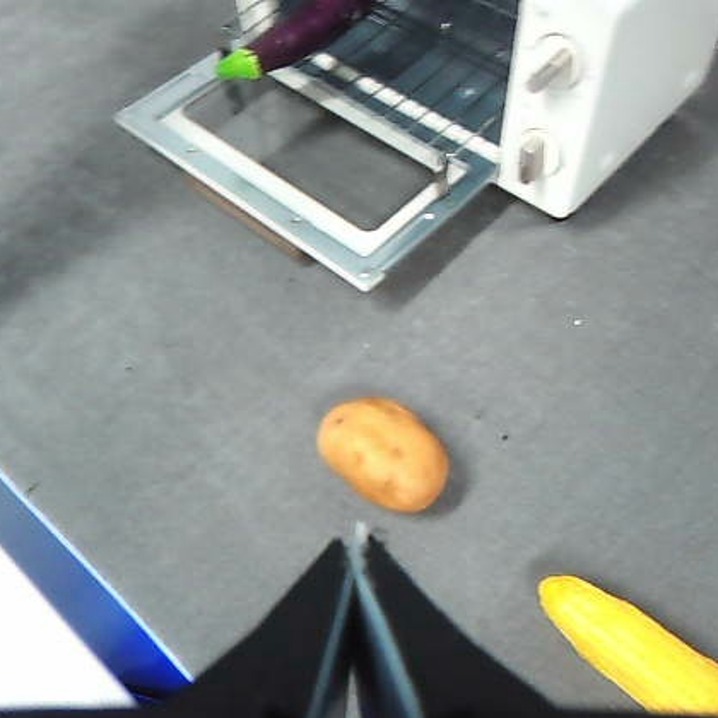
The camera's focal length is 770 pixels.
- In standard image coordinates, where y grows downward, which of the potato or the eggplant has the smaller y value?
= the eggplant
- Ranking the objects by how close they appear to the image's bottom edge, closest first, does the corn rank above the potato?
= yes
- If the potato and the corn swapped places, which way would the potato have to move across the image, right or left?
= right
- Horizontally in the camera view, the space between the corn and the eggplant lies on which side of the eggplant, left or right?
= right
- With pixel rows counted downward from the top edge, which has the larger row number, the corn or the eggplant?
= the corn
